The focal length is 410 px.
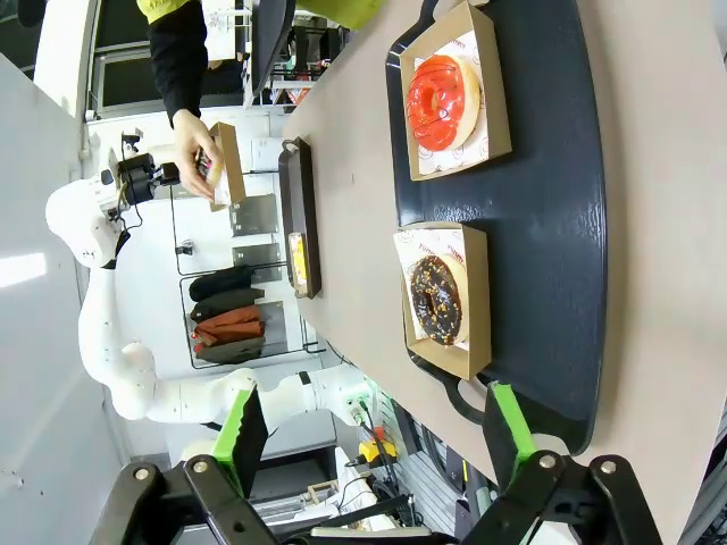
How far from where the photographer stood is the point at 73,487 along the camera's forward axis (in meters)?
2.413

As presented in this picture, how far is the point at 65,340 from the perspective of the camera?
9.625 feet

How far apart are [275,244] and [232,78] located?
1.991 metres

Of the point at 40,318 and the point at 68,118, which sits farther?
the point at 68,118

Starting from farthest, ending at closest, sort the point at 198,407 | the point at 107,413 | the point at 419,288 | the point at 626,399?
the point at 107,413, the point at 198,407, the point at 419,288, the point at 626,399

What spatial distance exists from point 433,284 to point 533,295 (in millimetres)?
116

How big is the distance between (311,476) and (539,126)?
581.9 centimetres

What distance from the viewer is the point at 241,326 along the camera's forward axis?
13.773 ft

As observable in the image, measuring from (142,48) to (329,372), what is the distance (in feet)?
15.120

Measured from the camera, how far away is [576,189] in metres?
0.264

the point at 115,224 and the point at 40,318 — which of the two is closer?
the point at 115,224

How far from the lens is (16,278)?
86.14 inches

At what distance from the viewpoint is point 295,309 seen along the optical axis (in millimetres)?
4561

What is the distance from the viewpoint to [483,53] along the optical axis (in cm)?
29.1

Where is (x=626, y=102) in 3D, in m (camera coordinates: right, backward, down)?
(0.170, -0.212, -0.115)

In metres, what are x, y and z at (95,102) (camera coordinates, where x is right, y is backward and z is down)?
(-3.014, -3.635, -1.997)

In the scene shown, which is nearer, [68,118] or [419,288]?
[419,288]

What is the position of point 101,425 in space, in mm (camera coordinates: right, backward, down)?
(-2633, -3369, 1455)

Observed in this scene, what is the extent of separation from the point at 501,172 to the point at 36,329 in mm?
3380

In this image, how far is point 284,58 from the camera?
2929 millimetres

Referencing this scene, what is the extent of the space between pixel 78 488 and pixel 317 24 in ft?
14.428

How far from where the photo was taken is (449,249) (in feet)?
1.275

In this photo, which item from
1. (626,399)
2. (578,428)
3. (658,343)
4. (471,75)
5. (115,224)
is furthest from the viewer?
(115,224)
